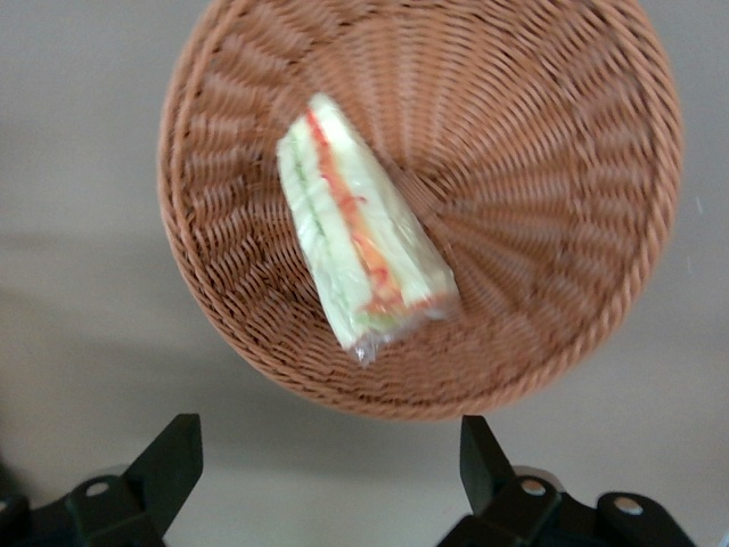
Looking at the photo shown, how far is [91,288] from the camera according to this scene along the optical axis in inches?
13.58

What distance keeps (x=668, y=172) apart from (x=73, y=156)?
373 millimetres

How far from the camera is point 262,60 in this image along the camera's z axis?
0.827ft

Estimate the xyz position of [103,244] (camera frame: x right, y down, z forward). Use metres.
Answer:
(-0.199, -0.026, 0.330)

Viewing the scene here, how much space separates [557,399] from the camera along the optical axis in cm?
36.1

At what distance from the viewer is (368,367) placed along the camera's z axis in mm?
322

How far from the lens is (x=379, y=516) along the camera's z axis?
1.384ft

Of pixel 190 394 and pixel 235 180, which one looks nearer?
pixel 235 180

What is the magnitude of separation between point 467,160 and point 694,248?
6.97 inches

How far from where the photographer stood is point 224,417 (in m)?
0.387

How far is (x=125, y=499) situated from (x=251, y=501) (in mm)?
366

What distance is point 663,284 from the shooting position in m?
0.318

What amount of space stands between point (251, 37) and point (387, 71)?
0.080 m

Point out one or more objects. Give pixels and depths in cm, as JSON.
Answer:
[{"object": "sandwich", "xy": [360, 258], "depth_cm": 20.5}]

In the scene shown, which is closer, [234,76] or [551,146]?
[234,76]

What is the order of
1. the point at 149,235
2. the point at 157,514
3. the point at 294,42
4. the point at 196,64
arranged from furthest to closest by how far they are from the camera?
the point at 149,235, the point at 294,42, the point at 196,64, the point at 157,514

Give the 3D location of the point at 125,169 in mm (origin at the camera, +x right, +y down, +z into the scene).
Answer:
(-169, -77, 307)

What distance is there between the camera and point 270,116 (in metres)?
0.279
